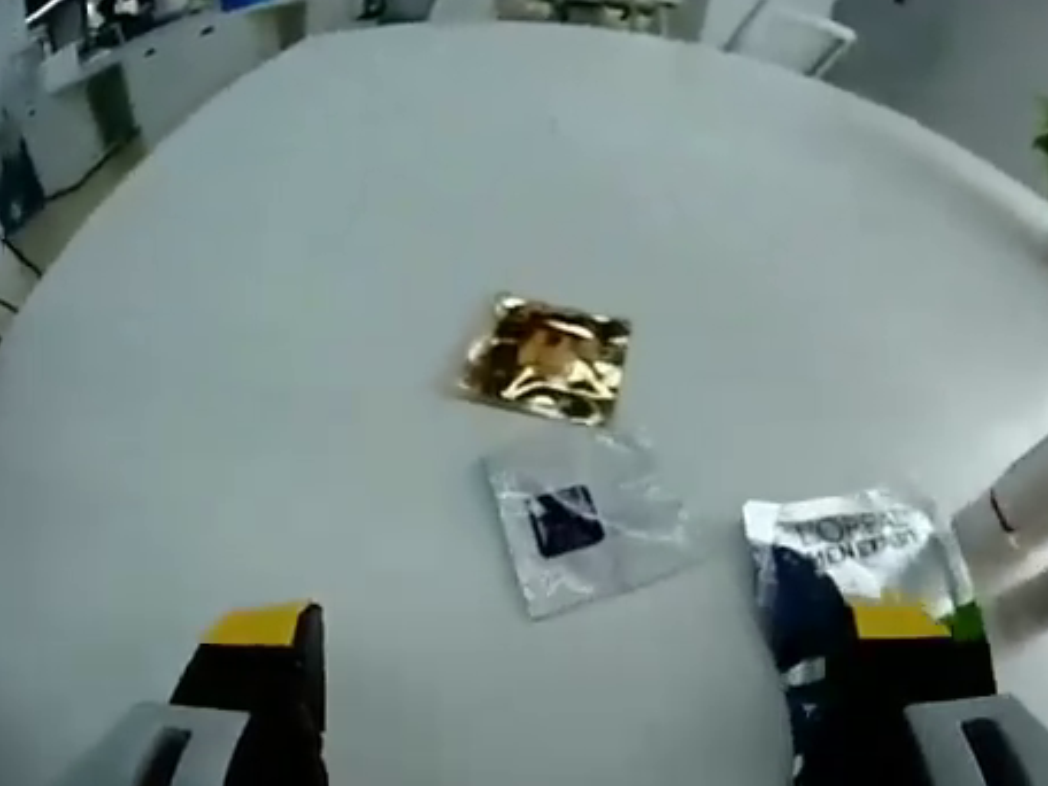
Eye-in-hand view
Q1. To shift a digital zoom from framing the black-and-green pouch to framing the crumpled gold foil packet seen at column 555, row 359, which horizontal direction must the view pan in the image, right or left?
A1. left

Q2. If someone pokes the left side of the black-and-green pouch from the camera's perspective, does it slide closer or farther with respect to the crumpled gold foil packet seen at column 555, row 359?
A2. farther

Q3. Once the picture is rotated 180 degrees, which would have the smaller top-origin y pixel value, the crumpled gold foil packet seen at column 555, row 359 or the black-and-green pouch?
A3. the black-and-green pouch

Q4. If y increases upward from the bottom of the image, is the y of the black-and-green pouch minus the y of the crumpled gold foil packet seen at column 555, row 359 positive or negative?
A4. negative

